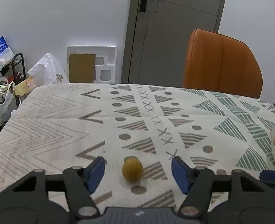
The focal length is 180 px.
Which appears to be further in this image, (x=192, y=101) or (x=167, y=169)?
(x=192, y=101)

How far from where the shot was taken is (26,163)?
0.190 m

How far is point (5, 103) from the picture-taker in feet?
3.729

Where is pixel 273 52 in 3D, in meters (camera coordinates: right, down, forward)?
(0.908, -0.409, 0.860)

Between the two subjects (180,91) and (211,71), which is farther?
(211,71)

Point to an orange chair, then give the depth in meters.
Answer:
[221, 65], 0.707 meters

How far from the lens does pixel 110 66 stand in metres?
1.550

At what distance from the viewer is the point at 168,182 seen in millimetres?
200

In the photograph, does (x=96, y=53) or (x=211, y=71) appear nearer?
(x=211, y=71)

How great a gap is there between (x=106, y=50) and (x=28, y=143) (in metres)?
1.395

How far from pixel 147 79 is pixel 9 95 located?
4.218ft

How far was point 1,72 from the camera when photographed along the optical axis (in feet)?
4.130

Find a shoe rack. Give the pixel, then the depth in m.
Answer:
[0, 72], 1.255 m

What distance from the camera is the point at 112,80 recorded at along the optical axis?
63.78 inches

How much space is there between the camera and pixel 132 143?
0.251 m

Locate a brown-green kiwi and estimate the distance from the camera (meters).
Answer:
(133,169), 0.190 meters

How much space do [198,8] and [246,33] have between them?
51.4 centimetres

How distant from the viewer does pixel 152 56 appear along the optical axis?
157.7 cm

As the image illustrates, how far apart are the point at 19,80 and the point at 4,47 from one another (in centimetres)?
37.1

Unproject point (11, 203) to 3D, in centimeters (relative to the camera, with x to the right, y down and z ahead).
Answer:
(-5.4, 3.8, 5.1)
